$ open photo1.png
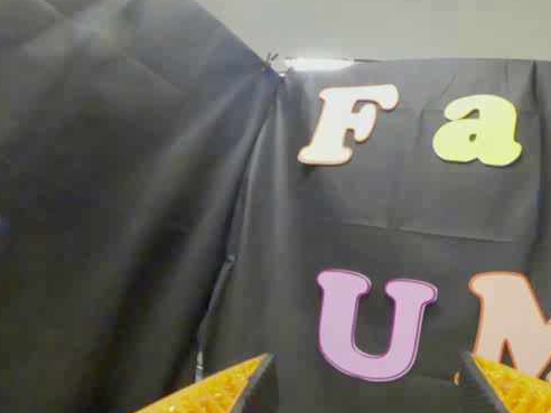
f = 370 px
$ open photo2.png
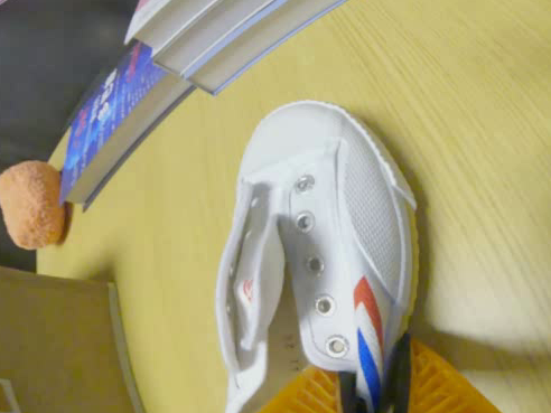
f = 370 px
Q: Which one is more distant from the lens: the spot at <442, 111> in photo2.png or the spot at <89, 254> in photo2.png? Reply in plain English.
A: Of the spot at <442, 111> in photo2.png and the spot at <89, 254> in photo2.png, the more remote from the camera is the spot at <89, 254> in photo2.png.
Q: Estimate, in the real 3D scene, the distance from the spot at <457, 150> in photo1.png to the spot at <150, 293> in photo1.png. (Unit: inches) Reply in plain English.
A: The direct distance between the spot at <457, 150> in photo1.png and the spot at <150, 293> in photo1.png works out to 36.8 inches.
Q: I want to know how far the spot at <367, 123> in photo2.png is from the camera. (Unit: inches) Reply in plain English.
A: Measured from the camera, the spot at <367, 123> in photo2.png is 7.9 inches away.
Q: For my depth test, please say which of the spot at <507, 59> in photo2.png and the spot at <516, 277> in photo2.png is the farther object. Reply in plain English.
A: Between the spot at <507, 59> in photo2.png and the spot at <516, 277> in photo2.png, the object deeper in the scene is the spot at <507, 59> in photo2.png.
